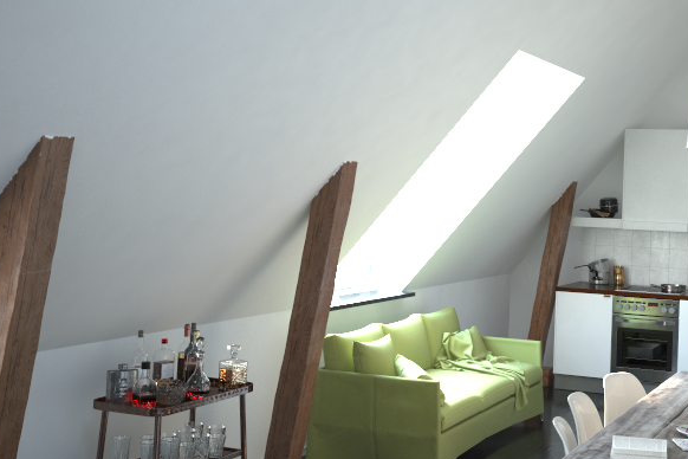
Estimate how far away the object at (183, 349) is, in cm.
522.7
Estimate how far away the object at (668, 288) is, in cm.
943.6
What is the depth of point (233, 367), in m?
5.15
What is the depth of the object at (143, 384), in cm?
467.0
